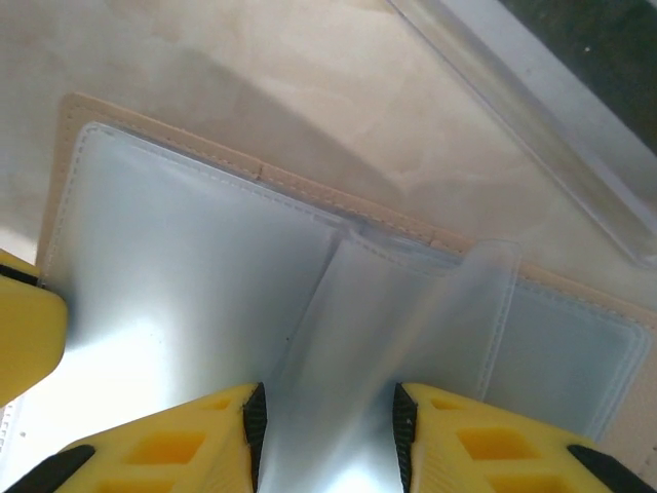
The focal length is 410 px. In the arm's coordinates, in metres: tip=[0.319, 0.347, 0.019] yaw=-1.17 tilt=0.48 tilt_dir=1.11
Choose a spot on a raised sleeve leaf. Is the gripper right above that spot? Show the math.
Raised sleeve leaf: at (412, 309)
Going straight down, the gripper lands at: (339, 391)
Gap right in the image ≈ 0.017 m
Gap up in the image ≈ 0.022 m
Image right, in the arm's axes = (cos(yaw), sin(yaw)) = (cos(-1.17), sin(-1.17)) = (0.390, -0.921)
Image up, in the arm's axes = (-sin(yaw), cos(yaw)) = (0.921, 0.390)
Move = gap right × image right + gap up × image up = 0.017 × (0.390, -0.921) + 0.022 × (0.921, 0.390) = (0.027, -0.007) m
Target = tip + move = (0.319, 0.347) + (0.027, -0.007) = (0.346, 0.340) m
Distance to move = √(0.027² + (-0.007)²) = 0.028 m
Lined up (within 0.02 m)? 0.028 ≥ 0.02, so no
